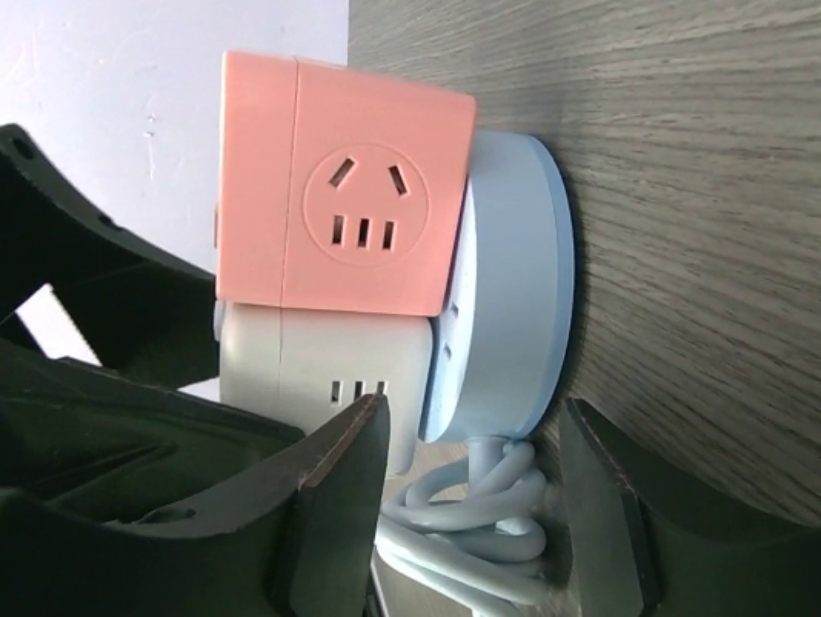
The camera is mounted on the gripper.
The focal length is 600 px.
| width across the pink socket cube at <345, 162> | 0.06 m |
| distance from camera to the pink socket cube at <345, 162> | 0.14 m |
